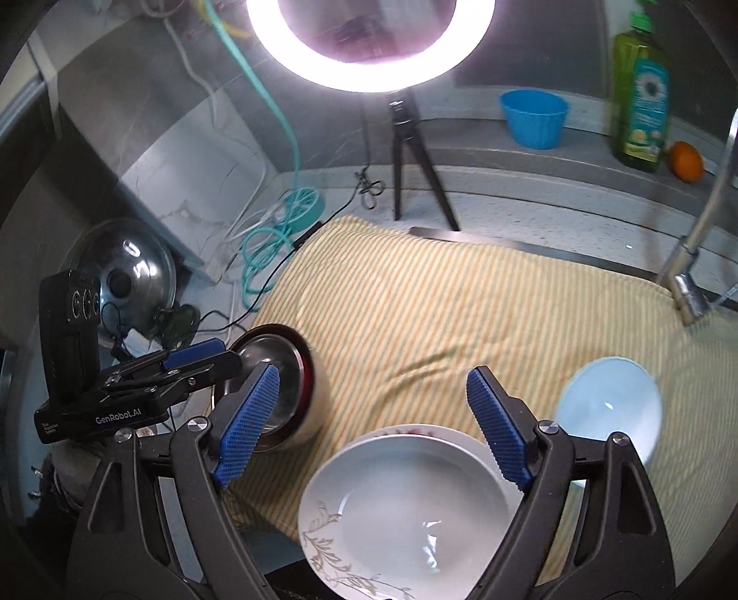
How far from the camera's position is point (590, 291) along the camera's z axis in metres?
0.26

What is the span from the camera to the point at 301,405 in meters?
0.24

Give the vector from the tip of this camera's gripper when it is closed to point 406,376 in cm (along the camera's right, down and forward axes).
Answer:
(3.7, 5.1, 15.9)

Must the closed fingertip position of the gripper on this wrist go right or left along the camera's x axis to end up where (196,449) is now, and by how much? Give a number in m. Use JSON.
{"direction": "left", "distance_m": 0.049}

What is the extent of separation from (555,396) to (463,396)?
9.5cm

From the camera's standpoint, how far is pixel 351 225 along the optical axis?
0.47 m

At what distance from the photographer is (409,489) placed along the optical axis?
219 millimetres

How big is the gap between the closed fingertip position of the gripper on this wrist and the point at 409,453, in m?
0.13

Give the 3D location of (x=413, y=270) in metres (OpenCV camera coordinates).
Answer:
(0.055, -0.028, 0.364)

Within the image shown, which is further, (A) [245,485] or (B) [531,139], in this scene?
(B) [531,139]

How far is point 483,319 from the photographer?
295 mm

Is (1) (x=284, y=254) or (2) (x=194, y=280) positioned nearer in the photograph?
(1) (x=284, y=254)

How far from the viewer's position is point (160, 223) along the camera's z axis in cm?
43.8

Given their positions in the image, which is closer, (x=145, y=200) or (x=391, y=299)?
(x=391, y=299)

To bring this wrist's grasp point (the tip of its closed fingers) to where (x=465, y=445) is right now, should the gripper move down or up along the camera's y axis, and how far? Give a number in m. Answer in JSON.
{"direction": "down", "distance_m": 0.095}

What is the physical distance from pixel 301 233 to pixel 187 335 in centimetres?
32.0

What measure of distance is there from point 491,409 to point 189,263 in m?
0.70

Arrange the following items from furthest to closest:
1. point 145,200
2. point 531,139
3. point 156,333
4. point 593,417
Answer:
1. point 156,333
2. point 145,200
3. point 531,139
4. point 593,417

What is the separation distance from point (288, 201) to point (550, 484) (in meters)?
0.63

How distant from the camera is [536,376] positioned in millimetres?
238

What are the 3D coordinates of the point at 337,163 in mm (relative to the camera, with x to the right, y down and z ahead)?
(-68, -269, 550)

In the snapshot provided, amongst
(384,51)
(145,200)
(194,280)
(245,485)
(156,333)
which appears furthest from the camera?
(194,280)

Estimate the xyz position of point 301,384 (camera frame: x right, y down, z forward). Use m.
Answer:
(-0.064, 0.086, 0.251)

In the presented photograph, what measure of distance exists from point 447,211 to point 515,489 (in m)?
0.36

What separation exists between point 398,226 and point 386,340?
0.22 m

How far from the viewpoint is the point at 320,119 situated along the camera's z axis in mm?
459

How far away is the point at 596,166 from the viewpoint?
0.942ft
